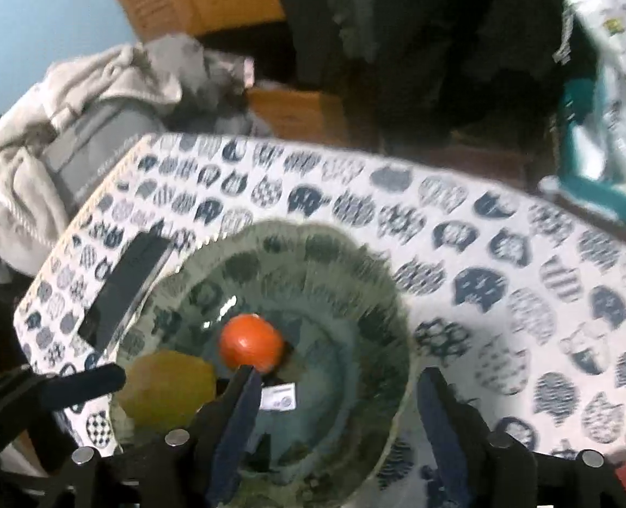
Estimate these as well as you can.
The extra depth of the spot at [460, 128] over the spot at [437, 54] is 31 centimetres.
Relative to the camera, the spot at [321, 487] sits at a depth of 18 centimetres.
The spot at [329, 349] is at a depth of 25 centimetres.
In this image, the depth of the spot at [441, 444] is roughly 8 centimetres.
Between the spot at [137, 460] and the spot at [66, 422], the one that comes first in depth is the spot at [137, 460].
